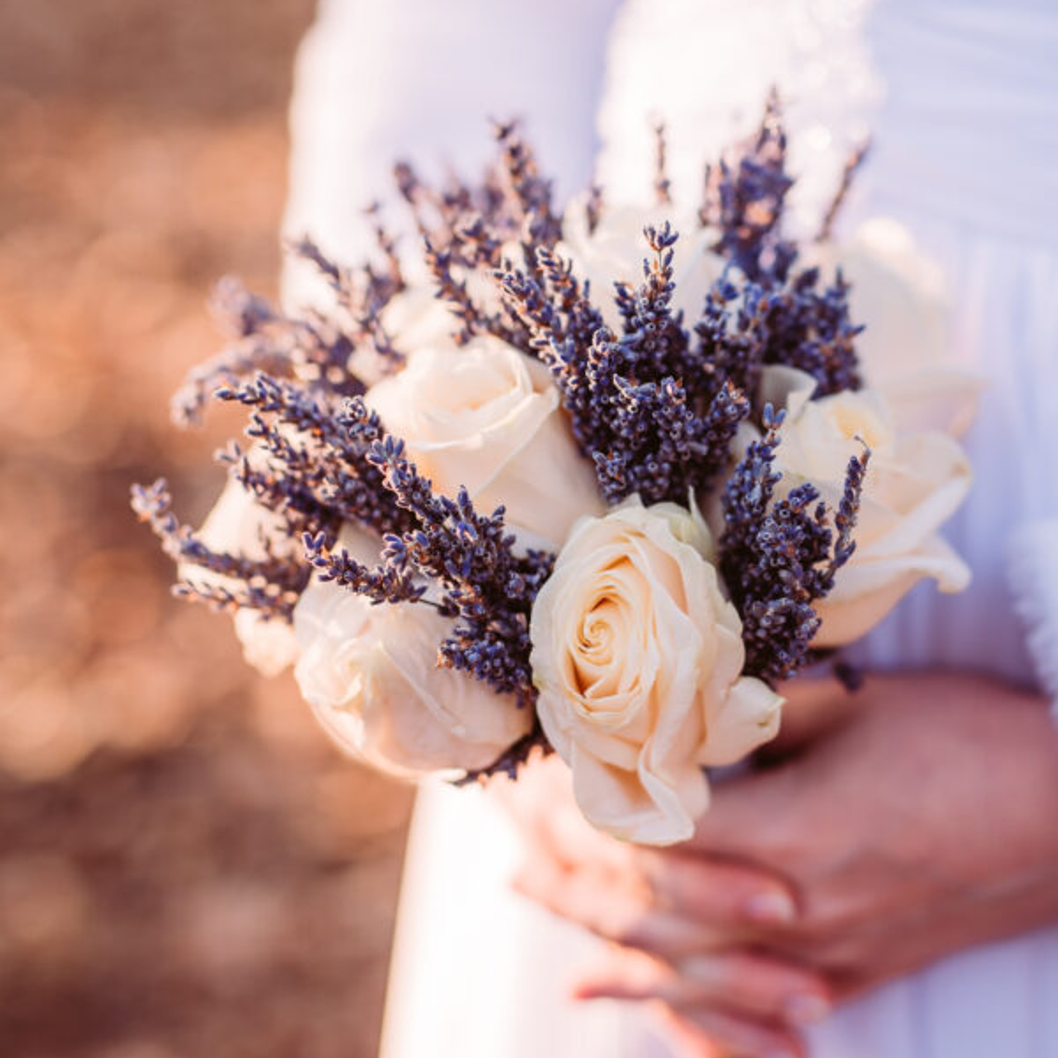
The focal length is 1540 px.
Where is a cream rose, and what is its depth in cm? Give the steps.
Position in the image: (642, 672)
Edges: (628, 506), (660, 841)
Size in the image = √((660 − 628)² + (841 − 506)²) = 337 px
Actual size ≈ 8.2 cm
Depth = focal length × actual size / size in the image = 1540 × 8.2 / 337 = 37.5 cm
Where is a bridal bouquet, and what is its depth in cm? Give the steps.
Position in the image: (573, 476)
Edges: (177, 556), (949, 434)
Size in the image = √((949 − 177)² + (556 − 434)²) = 782 px
Actual size ≈ 20.1 cm
Depth = focal length × actual size / size in the image = 1540 × 20.1 / 782 = 39.6 cm
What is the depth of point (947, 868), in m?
0.511
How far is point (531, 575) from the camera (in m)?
0.390
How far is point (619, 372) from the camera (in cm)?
39.0
